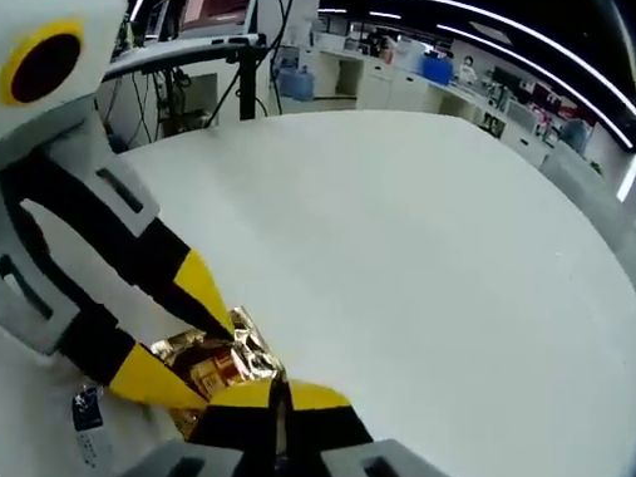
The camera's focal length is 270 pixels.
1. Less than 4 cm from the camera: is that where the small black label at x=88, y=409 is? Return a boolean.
false
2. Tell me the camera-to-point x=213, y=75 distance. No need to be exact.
146 cm
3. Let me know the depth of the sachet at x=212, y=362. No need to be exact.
11 cm
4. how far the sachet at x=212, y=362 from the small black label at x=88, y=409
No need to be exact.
8 cm
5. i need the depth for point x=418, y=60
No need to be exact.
200 cm
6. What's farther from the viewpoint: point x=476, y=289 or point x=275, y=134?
point x=275, y=134
